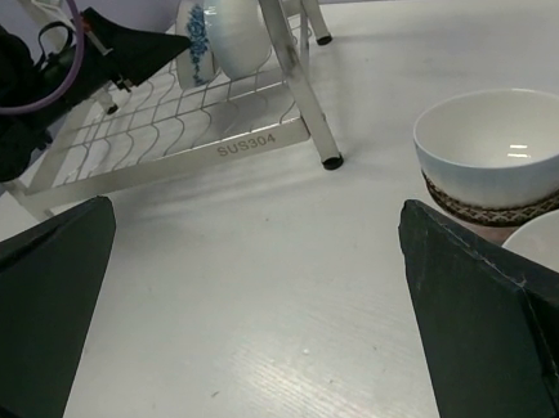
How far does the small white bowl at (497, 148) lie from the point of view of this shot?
398 millimeters.
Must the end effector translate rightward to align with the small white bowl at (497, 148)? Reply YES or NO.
YES.
